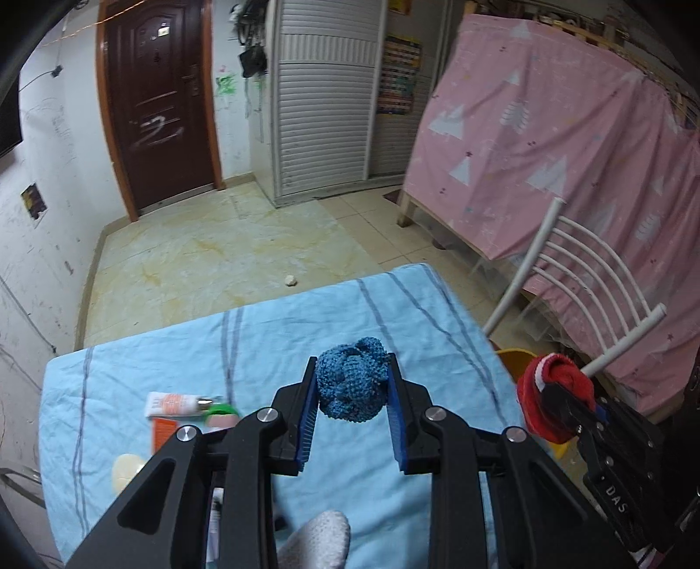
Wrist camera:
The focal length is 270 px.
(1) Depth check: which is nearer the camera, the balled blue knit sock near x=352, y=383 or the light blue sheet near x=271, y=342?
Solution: balled blue knit sock
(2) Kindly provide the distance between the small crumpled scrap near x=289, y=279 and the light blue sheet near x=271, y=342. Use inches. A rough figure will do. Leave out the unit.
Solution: 45
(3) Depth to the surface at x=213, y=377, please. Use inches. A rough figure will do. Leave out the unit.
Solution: 9
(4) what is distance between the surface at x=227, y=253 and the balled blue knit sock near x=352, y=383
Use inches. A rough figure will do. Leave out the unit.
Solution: 62
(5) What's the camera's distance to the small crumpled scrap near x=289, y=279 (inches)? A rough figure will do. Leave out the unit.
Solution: 54
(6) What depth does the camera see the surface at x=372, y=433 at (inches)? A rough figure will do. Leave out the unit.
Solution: 8
